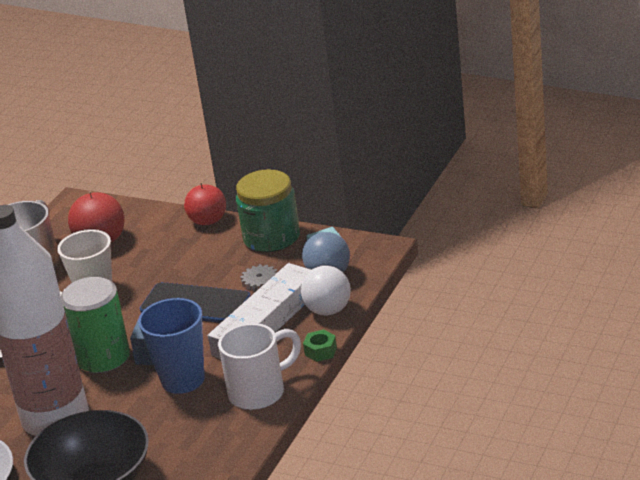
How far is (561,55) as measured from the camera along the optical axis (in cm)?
423.5

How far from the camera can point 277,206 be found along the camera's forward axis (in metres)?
2.297

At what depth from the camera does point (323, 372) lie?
2.089 metres

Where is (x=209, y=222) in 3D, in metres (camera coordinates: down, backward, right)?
(-0.026, -2.401, -0.164)

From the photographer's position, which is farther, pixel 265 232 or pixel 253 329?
pixel 265 232

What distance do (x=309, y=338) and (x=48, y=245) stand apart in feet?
1.496

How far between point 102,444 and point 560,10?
2489 millimetres

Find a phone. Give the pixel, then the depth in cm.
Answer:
(207, 297), 224.7 cm

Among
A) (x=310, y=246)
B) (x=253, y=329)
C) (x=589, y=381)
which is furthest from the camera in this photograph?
(x=589, y=381)

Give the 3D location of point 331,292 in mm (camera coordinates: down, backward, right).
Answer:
(70, -2151, 15)

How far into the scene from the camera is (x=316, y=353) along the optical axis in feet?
6.895

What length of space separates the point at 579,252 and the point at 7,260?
6.470ft

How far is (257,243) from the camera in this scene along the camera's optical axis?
91.68 inches

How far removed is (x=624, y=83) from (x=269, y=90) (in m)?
1.206

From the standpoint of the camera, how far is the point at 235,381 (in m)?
2.025

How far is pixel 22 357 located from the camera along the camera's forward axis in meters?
1.975

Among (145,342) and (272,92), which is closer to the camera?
(145,342)

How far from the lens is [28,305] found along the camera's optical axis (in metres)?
1.936

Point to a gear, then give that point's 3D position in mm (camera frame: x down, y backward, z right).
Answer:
[257, 277], at (53, -2272, -88)
